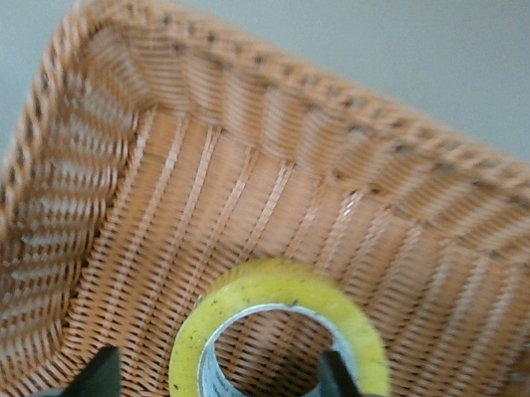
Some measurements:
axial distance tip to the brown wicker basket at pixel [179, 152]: 8.3 cm.
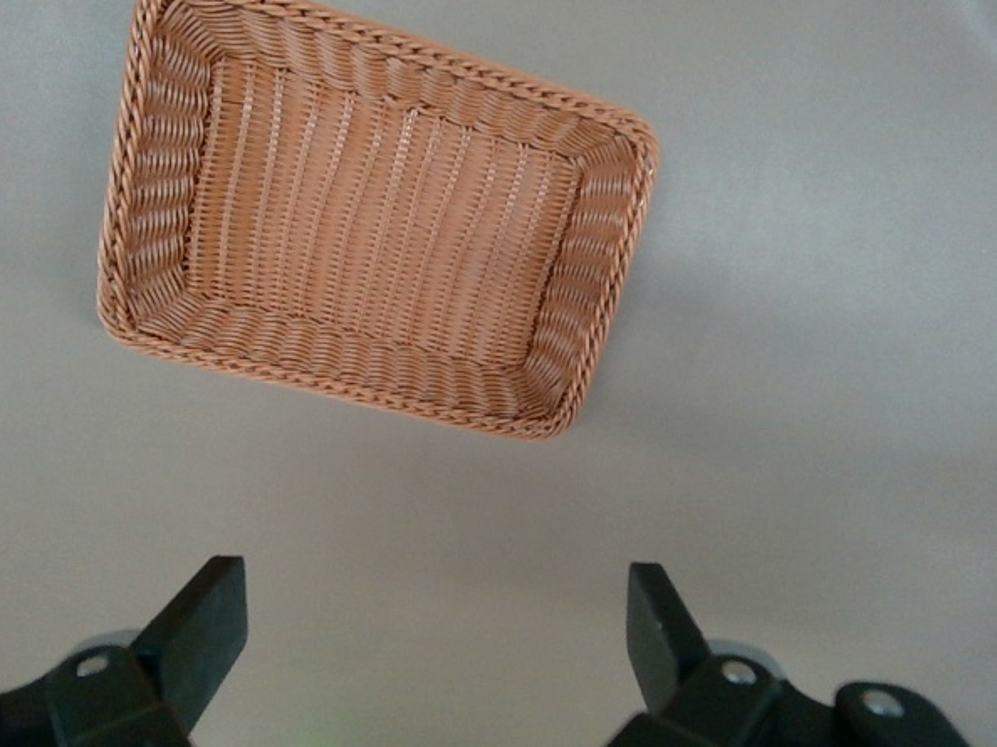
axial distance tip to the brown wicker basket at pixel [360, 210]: 33.4 cm.
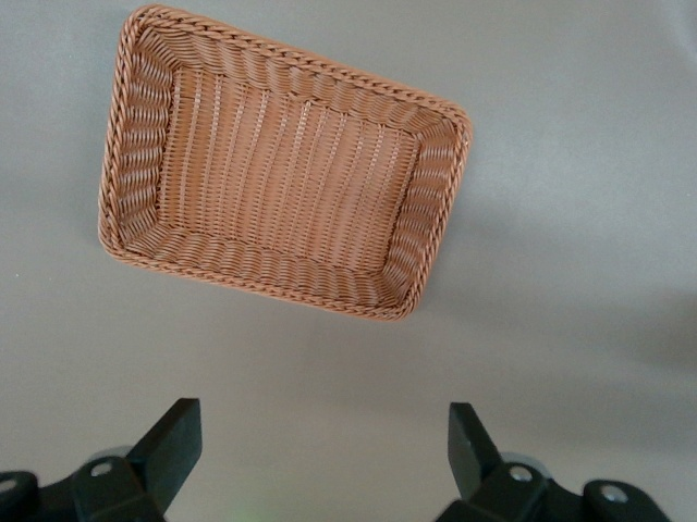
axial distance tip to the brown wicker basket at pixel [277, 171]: 32.4 cm.
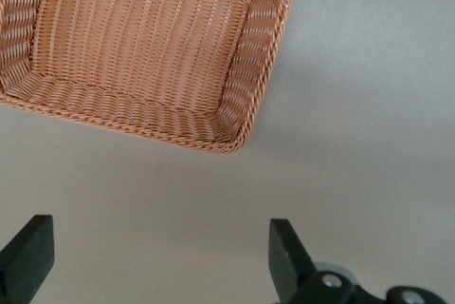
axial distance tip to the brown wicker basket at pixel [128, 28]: 34.7 cm.
